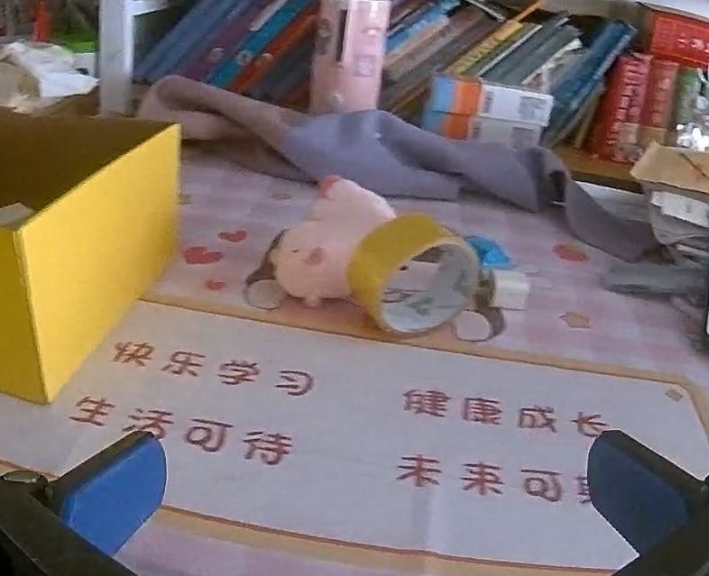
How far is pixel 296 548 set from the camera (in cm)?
31.9

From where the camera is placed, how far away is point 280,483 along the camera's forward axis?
0.36 metres

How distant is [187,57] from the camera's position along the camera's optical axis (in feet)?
2.85

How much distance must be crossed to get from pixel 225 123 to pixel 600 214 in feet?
1.42

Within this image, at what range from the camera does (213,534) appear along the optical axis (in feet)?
1.05

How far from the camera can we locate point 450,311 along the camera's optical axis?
20.21 inches

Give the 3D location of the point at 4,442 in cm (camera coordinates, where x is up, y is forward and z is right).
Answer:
(-9.0, 34.8, -20.4)

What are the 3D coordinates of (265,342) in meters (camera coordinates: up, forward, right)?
(-0.038, 0.470, -0.062)

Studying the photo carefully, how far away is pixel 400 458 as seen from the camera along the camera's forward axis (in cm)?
38.3

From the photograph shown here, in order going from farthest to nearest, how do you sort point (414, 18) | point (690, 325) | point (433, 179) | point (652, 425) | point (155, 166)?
1. point (414, 18)
2. point (433, 179)
3. point (690, 325)
4. point (155, 166)
5. point (652, 425)

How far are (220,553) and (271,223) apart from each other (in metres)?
0.38

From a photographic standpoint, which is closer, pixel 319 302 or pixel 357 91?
pixel 319 302

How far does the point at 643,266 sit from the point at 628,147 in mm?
303

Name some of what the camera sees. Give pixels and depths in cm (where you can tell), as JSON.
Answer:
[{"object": "pink pig toy", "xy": [317, 253], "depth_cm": 48.8}, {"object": "grey cloth", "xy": [397, 150], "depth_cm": 73.1}, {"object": "yellow tape roll", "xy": [418, 278]}]

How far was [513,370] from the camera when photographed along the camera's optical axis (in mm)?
473

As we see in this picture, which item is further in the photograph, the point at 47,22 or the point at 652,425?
the point at 47,22

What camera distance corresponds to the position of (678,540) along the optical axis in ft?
0.23

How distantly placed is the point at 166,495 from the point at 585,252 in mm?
495
